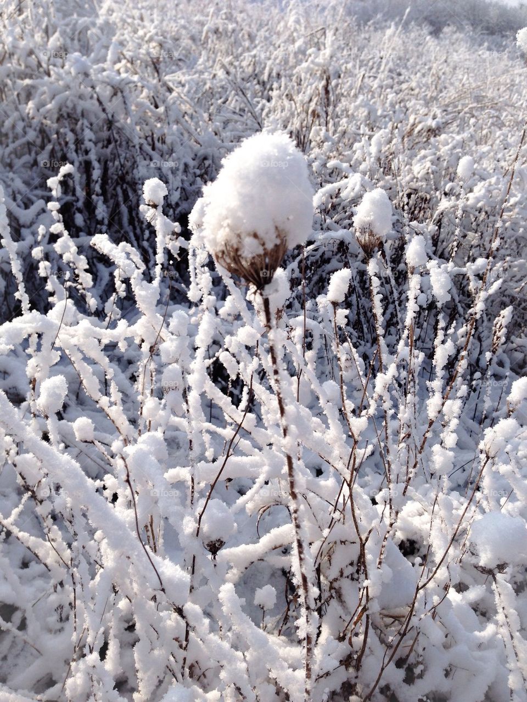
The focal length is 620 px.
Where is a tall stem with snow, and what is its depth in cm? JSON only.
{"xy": [295, 499], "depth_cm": 34.1}
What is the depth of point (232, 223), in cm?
29.6
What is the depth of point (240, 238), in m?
0.30
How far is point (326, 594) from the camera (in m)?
0.60
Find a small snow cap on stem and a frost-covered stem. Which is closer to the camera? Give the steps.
Small snow cap on stem: pixel (255, 208), depth ≈ 29.3 cm
Frost-covered stem: pixel (380, 355), depth ≈ 62.1 cm
Comparison: 29.3 < 62.1
Closer to the camera: small snow cap on stem
